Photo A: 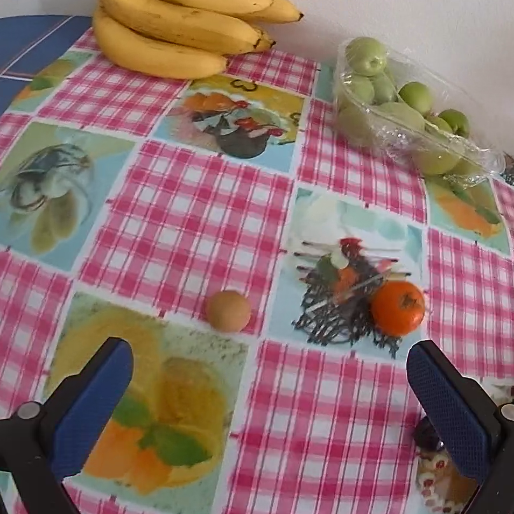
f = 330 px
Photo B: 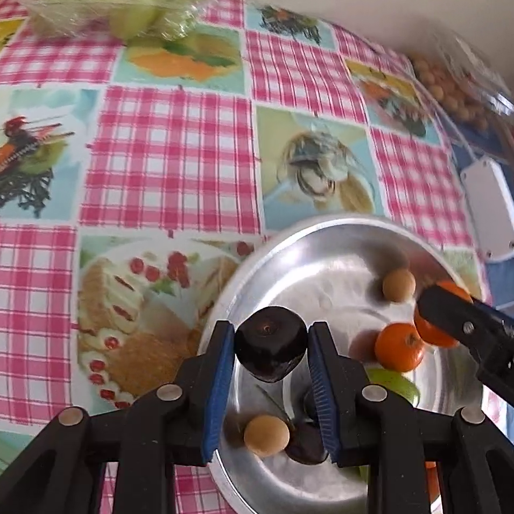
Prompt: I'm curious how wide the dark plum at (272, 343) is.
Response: approx. 28 millimeters

